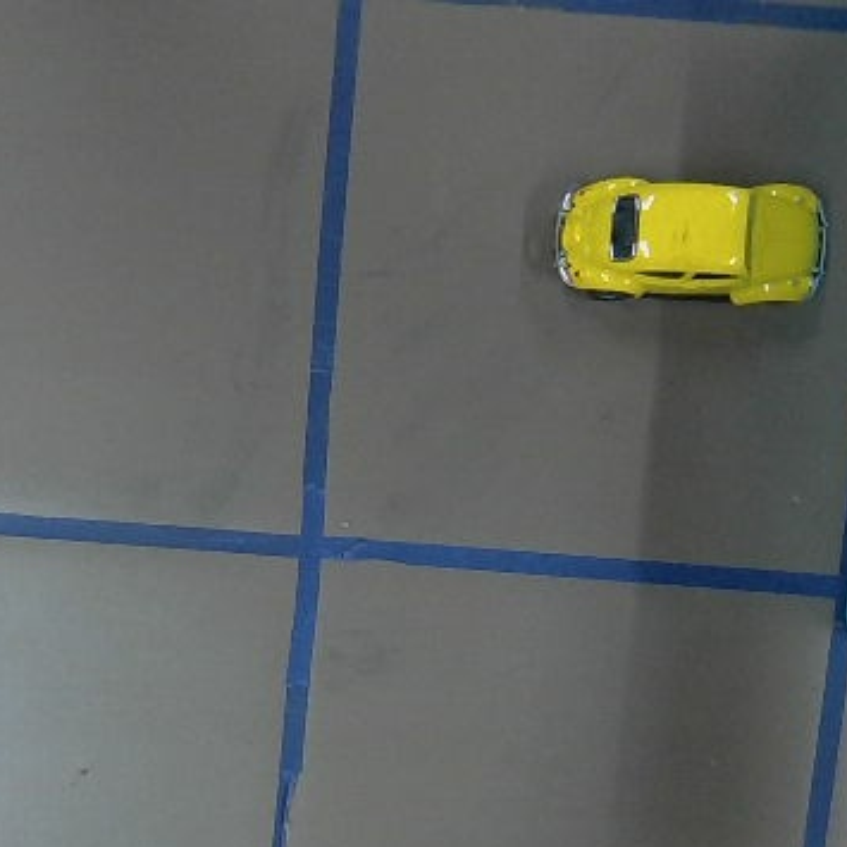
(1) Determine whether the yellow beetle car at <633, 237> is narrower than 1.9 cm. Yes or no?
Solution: No
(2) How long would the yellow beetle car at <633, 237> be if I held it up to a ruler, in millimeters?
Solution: ~109 mm
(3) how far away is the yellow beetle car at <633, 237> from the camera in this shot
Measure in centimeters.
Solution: ~45 cm
